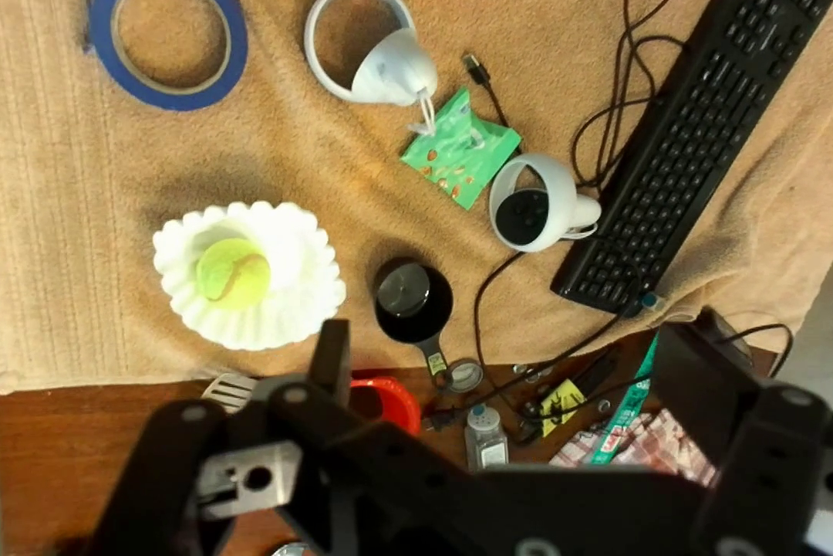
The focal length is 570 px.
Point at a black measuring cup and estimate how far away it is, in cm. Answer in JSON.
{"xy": [413, 292], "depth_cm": 59.7}
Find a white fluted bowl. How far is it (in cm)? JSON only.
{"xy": [276, 323], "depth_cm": 53.5}
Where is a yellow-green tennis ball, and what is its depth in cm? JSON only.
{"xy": [231, 267], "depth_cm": 47.3}
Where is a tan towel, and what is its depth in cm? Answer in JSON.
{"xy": [84, 164], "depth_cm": 45.7}
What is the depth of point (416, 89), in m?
0.393
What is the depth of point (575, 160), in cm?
58.8
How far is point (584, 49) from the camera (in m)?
0.541
